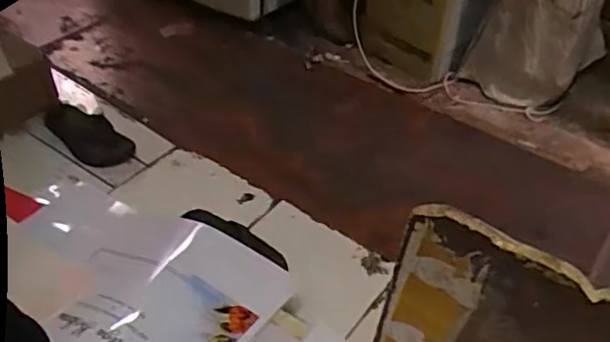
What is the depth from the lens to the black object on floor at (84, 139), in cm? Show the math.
Edge pixels: (55, 105), (121, 164)
Actual span parallel to the image plane: about 20.9 cm
Span in the image = sqrt((121 - 55)^2 + (164 - 105)^2) = 89 px
Focal length: about 610 px
Depth = focal length * actual span / span in the image = 610 * 20.9 / 89 = 143.2 cm
